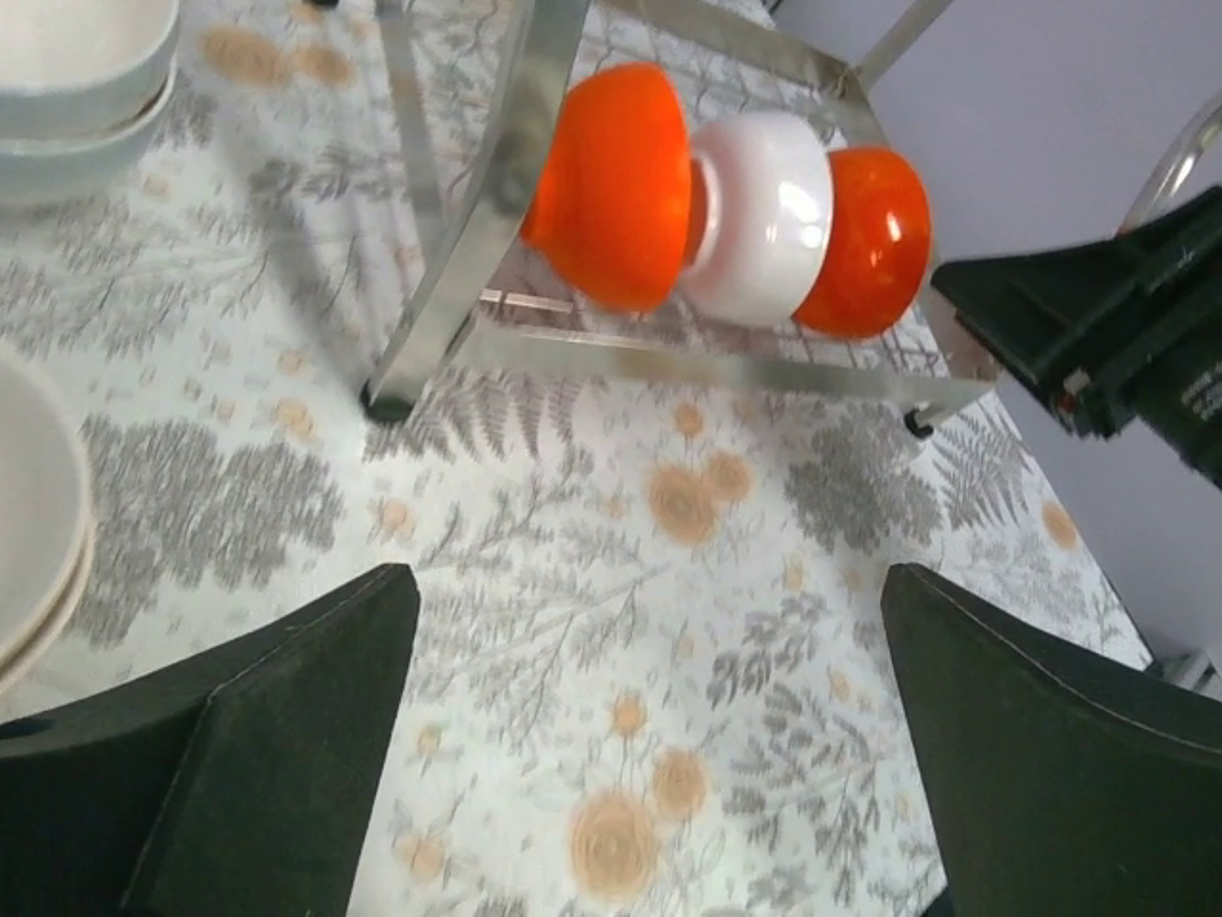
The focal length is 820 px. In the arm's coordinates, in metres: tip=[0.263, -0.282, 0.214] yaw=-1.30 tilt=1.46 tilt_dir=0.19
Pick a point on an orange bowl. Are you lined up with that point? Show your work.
Orange bowl: at (610, 214)
Where the gripper would land if lowered straight down: (351, 772)
Gap right in the image ≈ 0.036 m
Gap up in the image ≈ 0.209 m
Image right, in the arm's axes = (cos(yaw), sin(yaw)) = (cos(-1.30), sin(-1.30)) = (0.267, -0.964)
Image up, in the arm's axes = (-sin(yaw), cos(yaw)) = (0.964, 0.267)
Move = gap right · image right + gap up · image up = 0.036 · (0.267, -0.964) + 0.209 · (0.964, 0.267) = (0.211, 0.021) m
Goal = tip + move = (0.263, -0.282) + (0.211, 0.021) = (0.474, -0.261) m
Length of the move = √(0.211² + 0.021²) = 0.212 m
Lined up (within 0.02 m)? 0.212 ≥ 0.02, so no
